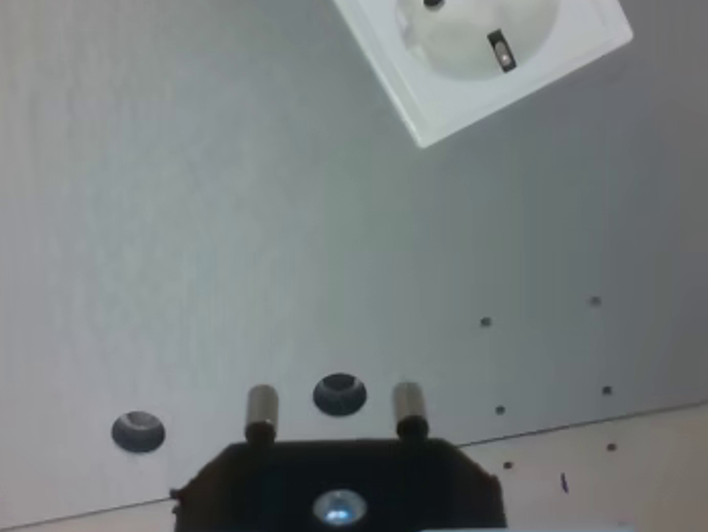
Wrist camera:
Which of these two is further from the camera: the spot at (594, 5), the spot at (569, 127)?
That's the spot at (569, 127).
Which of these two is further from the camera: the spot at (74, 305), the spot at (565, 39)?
That's the spot at (74, 305).
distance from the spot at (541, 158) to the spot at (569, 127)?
Straight line: 0.5 in.
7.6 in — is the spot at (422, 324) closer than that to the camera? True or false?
false
